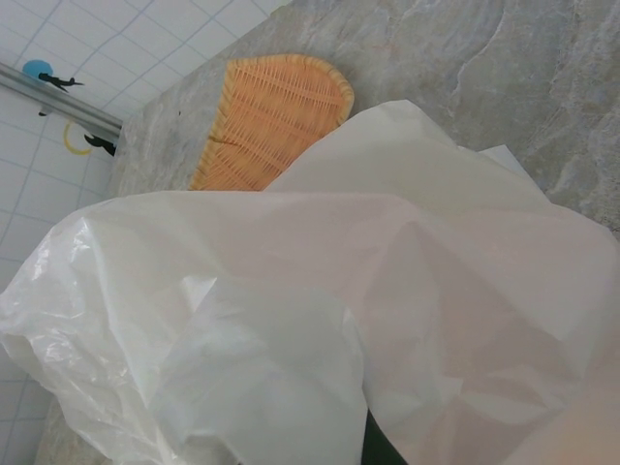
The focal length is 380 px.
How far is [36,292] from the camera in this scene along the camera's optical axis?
151 millimetres

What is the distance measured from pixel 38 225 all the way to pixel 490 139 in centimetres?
79.1

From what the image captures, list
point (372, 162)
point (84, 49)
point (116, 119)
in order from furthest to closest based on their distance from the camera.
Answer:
point (116, 119)
point (84, 49)
point (372, 162)

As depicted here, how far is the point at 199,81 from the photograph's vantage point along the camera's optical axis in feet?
1.989

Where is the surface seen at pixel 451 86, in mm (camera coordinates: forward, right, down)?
(295, 108, -115)

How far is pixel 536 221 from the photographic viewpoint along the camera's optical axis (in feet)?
0.712

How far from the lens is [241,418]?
0.240 feet

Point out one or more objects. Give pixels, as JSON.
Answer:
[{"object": "bag", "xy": [320, 320]}]

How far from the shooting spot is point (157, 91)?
2.388 ft

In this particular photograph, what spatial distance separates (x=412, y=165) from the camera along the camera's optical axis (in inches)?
9.55

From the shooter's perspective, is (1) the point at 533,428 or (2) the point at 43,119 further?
(2) the point at 43,119

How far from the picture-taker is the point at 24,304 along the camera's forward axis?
152 mm

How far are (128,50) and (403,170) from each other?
1.958 ft

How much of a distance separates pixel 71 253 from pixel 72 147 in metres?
0.776

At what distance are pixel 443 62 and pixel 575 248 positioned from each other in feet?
0.600

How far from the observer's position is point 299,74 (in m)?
0.399

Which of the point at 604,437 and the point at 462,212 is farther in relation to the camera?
the point at 462,212

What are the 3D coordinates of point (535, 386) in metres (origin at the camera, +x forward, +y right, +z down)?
(0.193, 0.114, 0.079)
